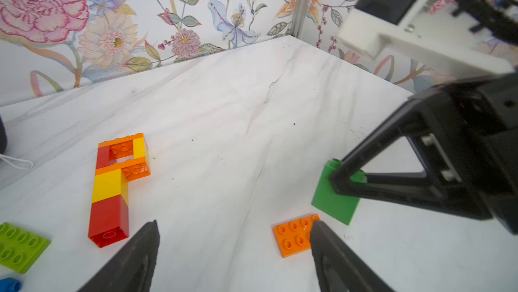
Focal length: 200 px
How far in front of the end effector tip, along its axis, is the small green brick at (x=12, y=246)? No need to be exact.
7 cm
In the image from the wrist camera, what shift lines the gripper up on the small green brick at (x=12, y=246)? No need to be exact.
25 cm left / 13 cm down
